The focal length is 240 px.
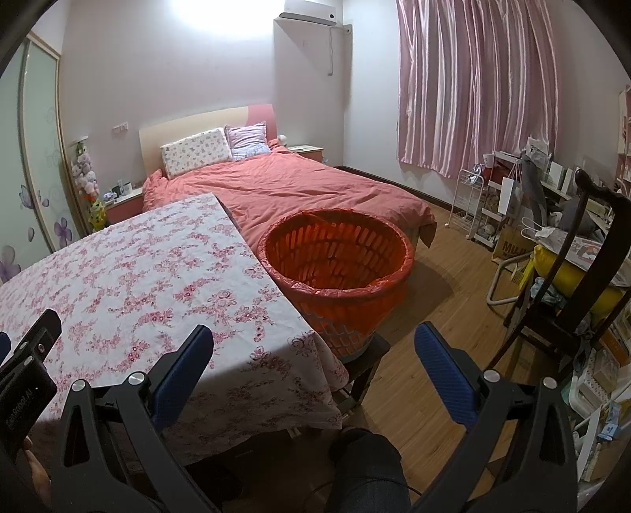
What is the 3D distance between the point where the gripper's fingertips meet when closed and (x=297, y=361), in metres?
0.148

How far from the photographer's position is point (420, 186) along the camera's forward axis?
2500 mm

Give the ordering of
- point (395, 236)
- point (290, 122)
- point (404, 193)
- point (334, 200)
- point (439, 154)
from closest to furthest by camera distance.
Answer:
point (395, 236)
point (334, 200)
point (404, 193)
point (439, 154)
point (290, 122)

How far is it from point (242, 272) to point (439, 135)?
2.429 m

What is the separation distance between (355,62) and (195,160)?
2.364m

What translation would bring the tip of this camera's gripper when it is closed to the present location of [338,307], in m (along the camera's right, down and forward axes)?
(0.030, 0.031, 0.193)

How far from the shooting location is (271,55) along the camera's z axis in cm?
201.7

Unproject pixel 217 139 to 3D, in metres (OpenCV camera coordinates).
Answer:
(-0.945, -1.129, 2.024)

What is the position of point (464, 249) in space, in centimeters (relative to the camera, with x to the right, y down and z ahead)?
(116.7, -5.9, 165.5)

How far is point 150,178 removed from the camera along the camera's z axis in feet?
5.677

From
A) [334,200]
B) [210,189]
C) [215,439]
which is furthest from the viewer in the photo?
[210,189]

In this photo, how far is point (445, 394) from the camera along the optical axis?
0.240 ft

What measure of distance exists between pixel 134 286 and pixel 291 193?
3.638 ft

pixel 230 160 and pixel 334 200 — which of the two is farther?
pixel 230 160

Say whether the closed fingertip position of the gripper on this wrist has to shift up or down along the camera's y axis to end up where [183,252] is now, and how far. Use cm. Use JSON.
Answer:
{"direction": "up", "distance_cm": 4.4}

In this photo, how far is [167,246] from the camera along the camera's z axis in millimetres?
412

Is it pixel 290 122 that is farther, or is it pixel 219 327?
pixel 290 122

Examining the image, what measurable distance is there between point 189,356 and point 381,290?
0.916ft

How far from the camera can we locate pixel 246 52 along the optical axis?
1.856m

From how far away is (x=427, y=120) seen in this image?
2.011 metres

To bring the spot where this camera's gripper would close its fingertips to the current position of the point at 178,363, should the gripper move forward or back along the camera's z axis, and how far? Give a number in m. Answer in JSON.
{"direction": "back", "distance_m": 0.054}

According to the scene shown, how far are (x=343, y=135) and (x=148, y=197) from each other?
8.653 ft

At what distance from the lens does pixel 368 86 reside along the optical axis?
8.012ft

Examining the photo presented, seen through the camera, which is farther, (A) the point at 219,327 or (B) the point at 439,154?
(B) the point at 439,154

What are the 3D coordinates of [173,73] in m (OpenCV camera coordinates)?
(-1.391, -1.802, 1.565)

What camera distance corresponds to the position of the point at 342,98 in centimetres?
279.0

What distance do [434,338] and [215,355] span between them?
0.217 meters
